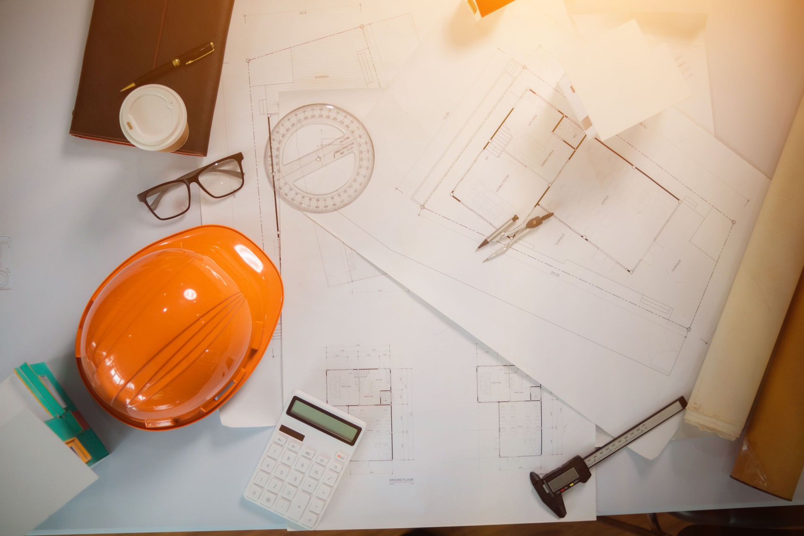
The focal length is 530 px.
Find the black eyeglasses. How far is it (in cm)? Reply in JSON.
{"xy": [206, 181], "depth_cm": 71.4}
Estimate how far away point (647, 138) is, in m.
0.72
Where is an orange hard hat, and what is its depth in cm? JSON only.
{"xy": [179, 326], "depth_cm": 59.1}
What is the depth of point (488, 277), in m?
0.72
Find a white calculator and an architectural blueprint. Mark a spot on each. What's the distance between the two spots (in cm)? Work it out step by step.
White calculator: pixel (304, 459), depth ≈ 71.1 cm
Architectural blueprint: pixel (418, 403), depth ≈ 72.6 cm
Gap in the image plane ≈ 17.1 cm
Depth gap = 72.6 - 71.1 = 1.5 cm
Distance = √(gap in the image plane² + depth gap²) = √(17.1² + 1.5²) = 17.2 cm
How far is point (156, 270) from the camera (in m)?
0.62
